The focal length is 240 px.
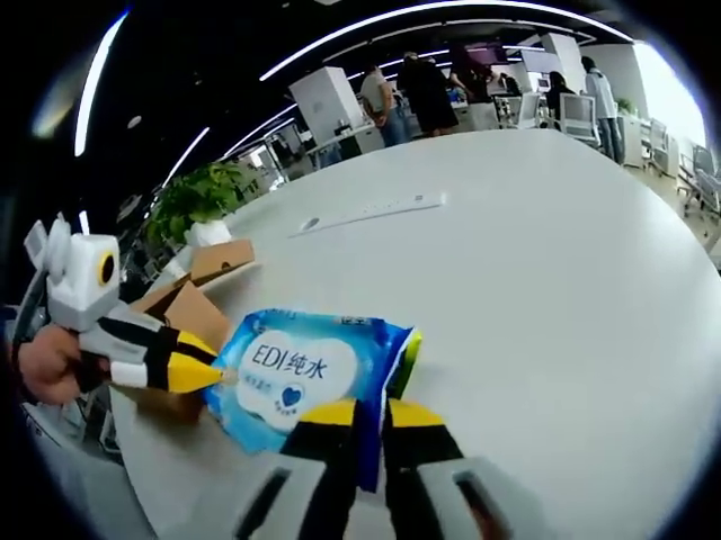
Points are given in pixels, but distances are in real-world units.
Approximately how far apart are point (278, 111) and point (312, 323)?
6534mm

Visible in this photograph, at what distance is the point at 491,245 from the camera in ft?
0.716

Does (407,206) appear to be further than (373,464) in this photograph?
Yes

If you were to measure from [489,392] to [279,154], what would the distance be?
263.89 inches

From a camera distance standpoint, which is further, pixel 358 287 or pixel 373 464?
pixel 358 287

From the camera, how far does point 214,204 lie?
0.560 metres

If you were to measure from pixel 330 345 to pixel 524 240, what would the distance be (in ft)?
0.696

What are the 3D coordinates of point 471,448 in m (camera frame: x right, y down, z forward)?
(0.058, 0.091, 0.105)

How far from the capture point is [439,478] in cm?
4.9

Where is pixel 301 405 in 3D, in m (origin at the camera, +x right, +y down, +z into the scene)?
(-0.042, 0.070, 0.127)

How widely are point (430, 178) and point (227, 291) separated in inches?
17.29

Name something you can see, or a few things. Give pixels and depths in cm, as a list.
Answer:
- long white power strip (372,212): 37.6 cm
- box (197,296): 24.5 cm
- potted green plant (197,197): 51.4 cm

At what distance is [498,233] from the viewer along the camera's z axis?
0.748 ft

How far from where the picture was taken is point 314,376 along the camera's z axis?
0.450ft

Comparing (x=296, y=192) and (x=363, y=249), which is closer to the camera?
(x=363, y=249)

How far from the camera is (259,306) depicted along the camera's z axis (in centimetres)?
29.7

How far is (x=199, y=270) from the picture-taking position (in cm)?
25.5

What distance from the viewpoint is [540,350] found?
12.8 centimetres
